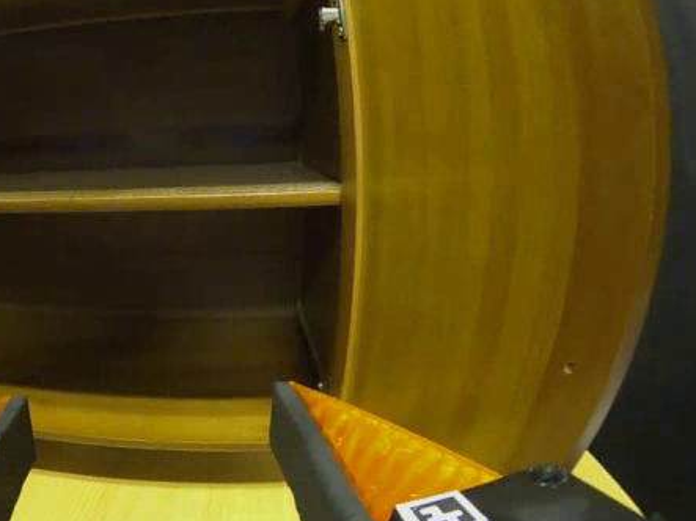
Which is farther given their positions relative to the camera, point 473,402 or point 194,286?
point 194,286

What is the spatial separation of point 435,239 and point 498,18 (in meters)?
0.138

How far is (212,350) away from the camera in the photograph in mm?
678

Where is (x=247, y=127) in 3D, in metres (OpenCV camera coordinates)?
(-0.140, -0.217, 0.693)

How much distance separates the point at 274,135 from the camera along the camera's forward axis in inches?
28.00

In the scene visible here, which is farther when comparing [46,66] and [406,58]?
[46,66]

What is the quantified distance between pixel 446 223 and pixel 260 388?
16.19 inches

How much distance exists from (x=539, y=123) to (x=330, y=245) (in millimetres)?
358

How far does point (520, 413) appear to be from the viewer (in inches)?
7.83

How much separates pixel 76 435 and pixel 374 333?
1.091ft

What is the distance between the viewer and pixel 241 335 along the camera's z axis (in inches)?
29.09

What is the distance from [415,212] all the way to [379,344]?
0.408 ft

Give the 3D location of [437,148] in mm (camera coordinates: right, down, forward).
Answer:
(52, -65, 269)

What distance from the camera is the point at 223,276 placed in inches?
30.36

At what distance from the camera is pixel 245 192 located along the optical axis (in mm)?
402

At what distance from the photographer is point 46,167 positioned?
605mm

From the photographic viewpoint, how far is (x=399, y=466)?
11.4 cm

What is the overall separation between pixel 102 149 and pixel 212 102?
0.179m

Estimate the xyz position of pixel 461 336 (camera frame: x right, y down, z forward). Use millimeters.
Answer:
(61, 45, 258)

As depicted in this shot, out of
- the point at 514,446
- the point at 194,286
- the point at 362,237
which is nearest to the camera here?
the point at 514,446

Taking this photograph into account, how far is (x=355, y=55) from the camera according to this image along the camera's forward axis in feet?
1.184

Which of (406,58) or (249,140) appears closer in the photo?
(406,58)

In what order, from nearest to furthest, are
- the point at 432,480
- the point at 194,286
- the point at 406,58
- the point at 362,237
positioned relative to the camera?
1. the point at 432,480
2. the point at 406,58
3. the point at 362,237
4. the point at 194,286
